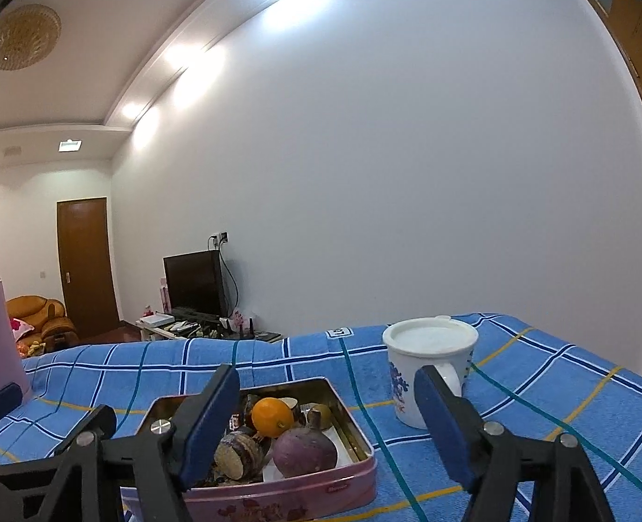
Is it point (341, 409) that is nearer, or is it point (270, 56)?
point (341, 409)

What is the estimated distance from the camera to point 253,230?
1.700 meters

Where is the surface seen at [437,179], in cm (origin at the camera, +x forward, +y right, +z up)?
(106.4, 46.8, 34.1)

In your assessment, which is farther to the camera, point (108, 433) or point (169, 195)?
point (169, 195)

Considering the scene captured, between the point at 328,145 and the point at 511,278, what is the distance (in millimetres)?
1032

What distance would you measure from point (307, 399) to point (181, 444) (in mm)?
258

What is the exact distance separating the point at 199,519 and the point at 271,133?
68.03 inches

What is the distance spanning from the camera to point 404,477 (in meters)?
0.175

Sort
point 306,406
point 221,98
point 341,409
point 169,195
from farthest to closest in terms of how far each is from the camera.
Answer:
point 169,195 → point 221,98 → point 306,406 → point 341,409

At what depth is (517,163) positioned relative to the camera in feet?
2.809

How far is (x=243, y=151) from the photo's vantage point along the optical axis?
1.707 m

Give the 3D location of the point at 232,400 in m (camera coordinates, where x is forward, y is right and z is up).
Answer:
(0.098, -0.035, -0.054)

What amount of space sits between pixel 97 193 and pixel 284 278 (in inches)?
157.29

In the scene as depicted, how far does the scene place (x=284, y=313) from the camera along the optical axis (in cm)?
160.9

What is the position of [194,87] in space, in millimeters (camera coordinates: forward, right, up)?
(2056, -1126, 1594)

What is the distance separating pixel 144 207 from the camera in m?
2.708

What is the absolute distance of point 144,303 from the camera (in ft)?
9.604

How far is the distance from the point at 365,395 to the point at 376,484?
14.9 cm

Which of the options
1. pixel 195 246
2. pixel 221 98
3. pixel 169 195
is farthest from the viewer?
pixel 169 195

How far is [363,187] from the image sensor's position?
4.157ft

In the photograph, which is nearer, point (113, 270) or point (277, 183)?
point (277, 183)

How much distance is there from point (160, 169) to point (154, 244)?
771 mm

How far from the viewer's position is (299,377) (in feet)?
1.115
